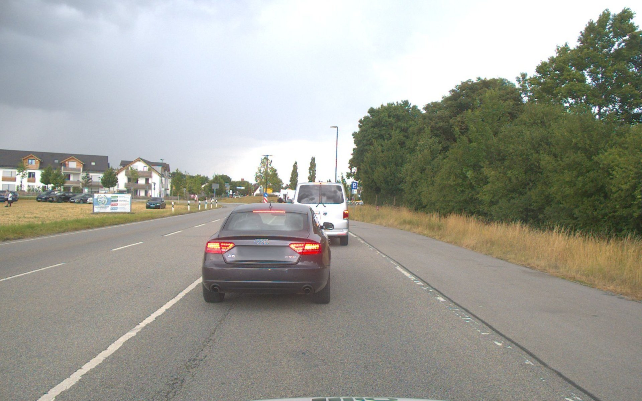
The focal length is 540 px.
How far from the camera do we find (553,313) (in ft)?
25.1

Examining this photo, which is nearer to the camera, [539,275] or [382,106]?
[539,275]

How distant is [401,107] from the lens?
234ft

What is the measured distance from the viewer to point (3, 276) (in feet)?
33.0

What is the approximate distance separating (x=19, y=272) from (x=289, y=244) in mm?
6830

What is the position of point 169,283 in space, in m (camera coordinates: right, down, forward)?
(-2.77, 1.45, 9.53)

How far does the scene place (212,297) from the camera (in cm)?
763

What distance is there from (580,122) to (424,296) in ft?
52.6

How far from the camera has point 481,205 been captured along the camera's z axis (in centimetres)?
2890

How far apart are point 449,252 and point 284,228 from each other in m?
10.4

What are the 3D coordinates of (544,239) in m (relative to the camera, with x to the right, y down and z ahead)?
(6.59, 1.21, 16.32)

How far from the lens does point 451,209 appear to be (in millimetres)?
33089

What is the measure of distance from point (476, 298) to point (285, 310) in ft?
10.6

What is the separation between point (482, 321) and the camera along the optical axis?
691 cm

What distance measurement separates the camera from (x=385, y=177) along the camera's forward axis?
50.9m

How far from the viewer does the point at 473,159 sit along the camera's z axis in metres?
30.4

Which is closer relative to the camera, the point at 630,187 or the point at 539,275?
the point at 539,275

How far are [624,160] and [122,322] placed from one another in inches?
653

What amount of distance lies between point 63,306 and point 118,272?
3364 mm

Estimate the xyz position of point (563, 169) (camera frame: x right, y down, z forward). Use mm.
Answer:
(9623, -1075, 21885)

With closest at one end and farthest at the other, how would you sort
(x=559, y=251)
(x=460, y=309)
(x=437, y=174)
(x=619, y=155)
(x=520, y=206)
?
(x=460, y=309) → (x=559, y=251) → (x=619, y=155) → (x=520, y=206) → (x=437, y=174)

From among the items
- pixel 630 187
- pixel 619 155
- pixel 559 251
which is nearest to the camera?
pixel 559 251
